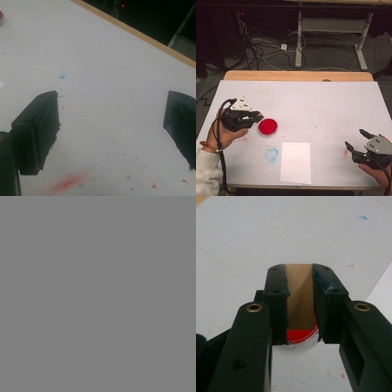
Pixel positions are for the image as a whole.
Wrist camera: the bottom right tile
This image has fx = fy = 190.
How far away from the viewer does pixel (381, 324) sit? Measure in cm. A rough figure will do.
Around 7 centimetres.
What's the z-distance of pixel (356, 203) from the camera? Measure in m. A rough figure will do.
Maybe 0.31 metres.
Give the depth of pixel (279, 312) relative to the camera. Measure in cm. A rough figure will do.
Estimated at 8 centimetres.
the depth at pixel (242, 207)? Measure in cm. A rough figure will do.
33 centimetres or so.
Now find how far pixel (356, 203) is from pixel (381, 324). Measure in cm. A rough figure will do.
Roughly 30 centimetres.
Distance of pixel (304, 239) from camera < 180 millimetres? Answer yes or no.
no
